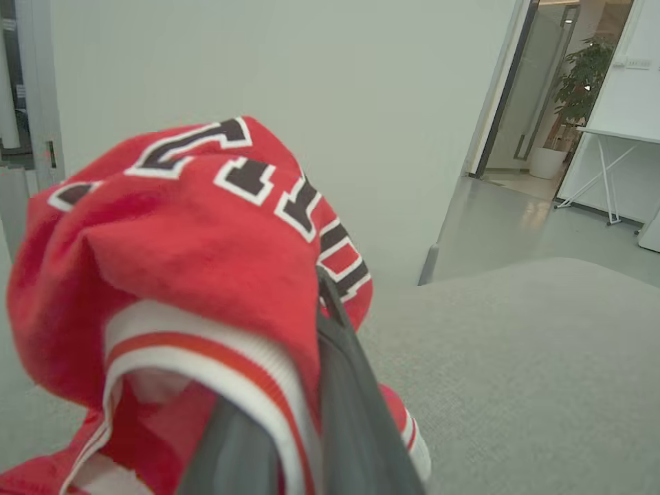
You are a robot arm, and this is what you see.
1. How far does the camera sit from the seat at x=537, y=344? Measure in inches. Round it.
Roughly 16in from the viewpoint.
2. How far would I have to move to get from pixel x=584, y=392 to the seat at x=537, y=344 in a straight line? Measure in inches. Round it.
I'd say 3in.
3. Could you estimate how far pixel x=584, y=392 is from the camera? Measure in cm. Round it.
Estimated at 35cm.
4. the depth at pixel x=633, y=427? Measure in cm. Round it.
32cm, roughly.
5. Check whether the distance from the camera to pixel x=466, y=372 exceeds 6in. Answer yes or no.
Yes
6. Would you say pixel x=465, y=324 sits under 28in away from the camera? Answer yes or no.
Yes
